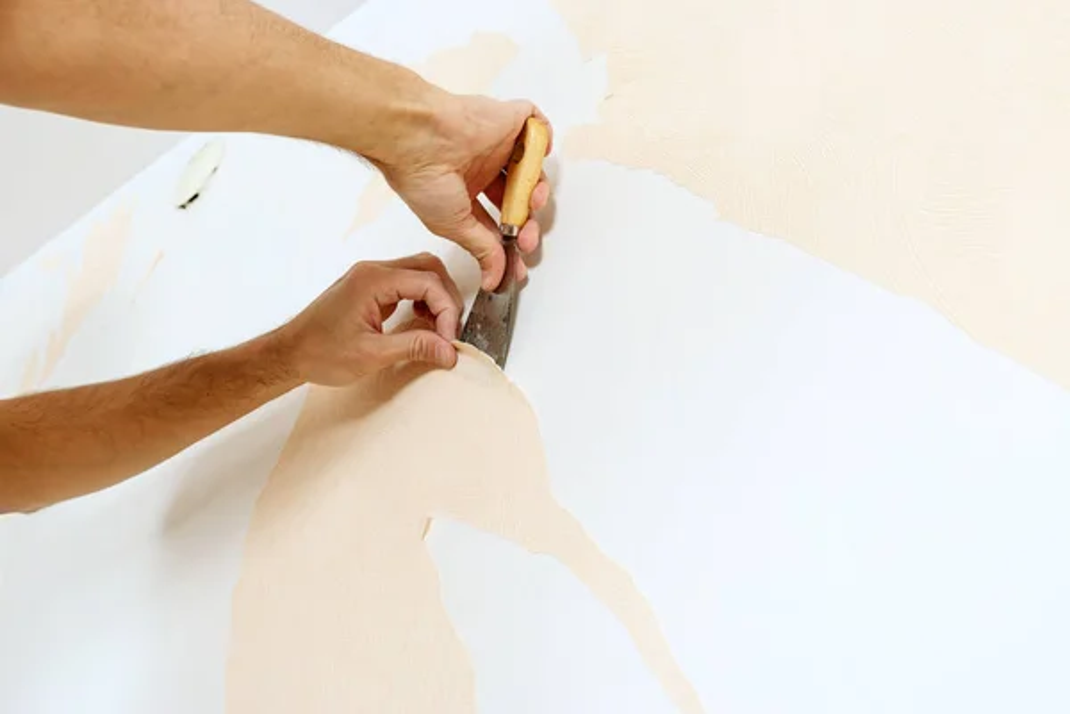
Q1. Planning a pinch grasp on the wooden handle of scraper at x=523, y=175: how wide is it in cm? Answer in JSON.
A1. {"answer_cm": 2.7}

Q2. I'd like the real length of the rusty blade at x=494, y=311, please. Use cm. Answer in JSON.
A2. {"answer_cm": 9.5}

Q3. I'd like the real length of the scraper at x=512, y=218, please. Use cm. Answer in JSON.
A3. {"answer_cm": 19.1}

